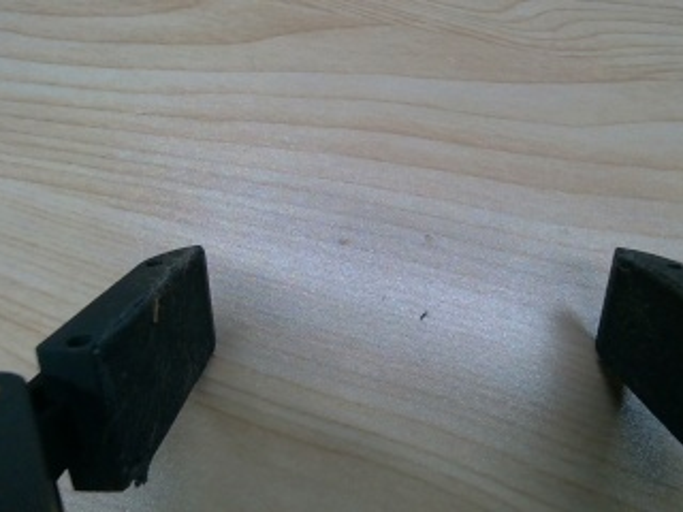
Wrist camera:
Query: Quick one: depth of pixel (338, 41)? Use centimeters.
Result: Its depth is about 14.2 cm.
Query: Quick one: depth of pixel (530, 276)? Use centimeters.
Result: Its depth is about 10.4 cm.
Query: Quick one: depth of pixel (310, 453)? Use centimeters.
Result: Its depth is about 9.0 cm.
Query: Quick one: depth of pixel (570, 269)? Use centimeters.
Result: Its depth is about 10.4 cm.
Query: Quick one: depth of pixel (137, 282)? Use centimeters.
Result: Its depth is about 7.0 cm.
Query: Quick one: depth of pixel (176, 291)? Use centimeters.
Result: Its depth is about 7.3 cm.
